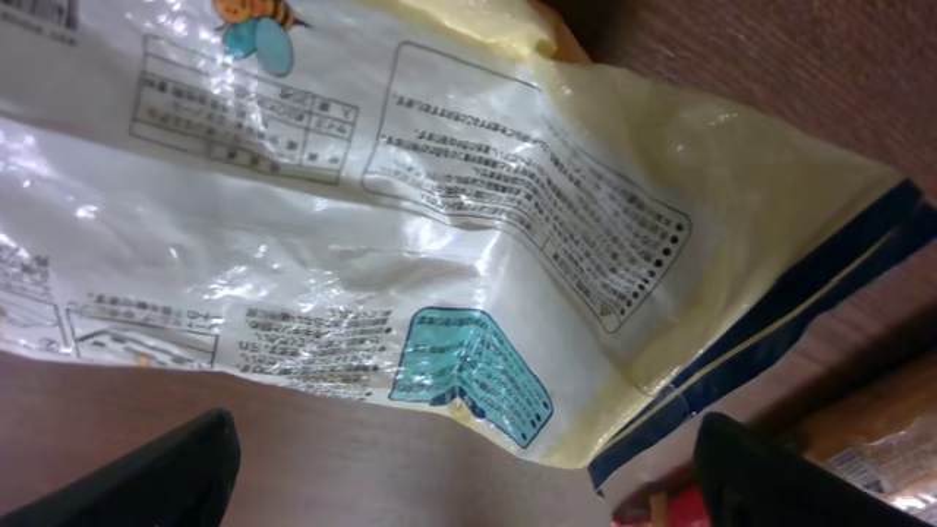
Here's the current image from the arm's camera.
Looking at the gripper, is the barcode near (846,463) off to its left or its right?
right

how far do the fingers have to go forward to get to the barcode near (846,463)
~0.075 metres

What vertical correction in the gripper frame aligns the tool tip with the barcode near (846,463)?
down 0.089 metres

